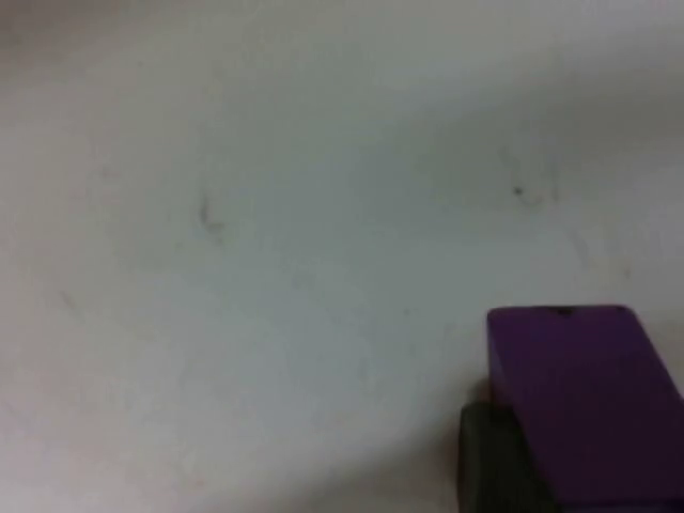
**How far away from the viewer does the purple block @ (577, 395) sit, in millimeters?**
114 mm

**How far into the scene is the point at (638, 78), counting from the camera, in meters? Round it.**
0.14 m

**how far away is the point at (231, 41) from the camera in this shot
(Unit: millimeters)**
131 mm

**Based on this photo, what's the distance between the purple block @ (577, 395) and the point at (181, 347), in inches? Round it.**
3 in

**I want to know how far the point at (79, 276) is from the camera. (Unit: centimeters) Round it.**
12 cm

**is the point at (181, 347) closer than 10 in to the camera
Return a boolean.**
true

